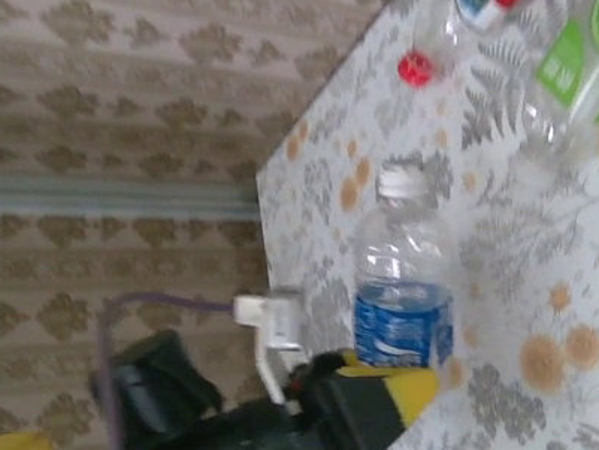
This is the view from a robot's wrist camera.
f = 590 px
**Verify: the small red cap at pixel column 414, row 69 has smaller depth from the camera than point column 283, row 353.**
No

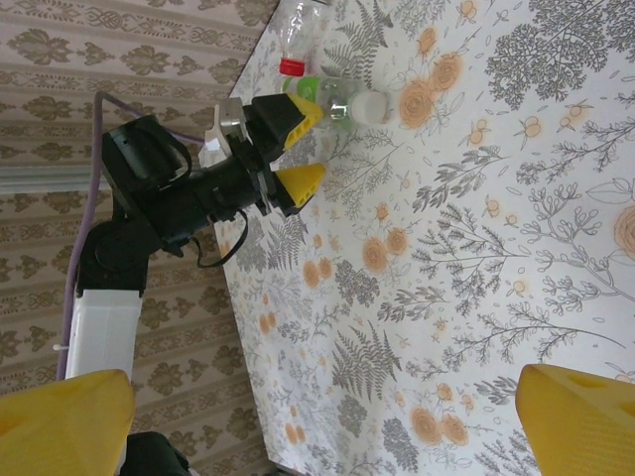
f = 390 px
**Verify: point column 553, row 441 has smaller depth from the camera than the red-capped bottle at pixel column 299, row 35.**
Yes

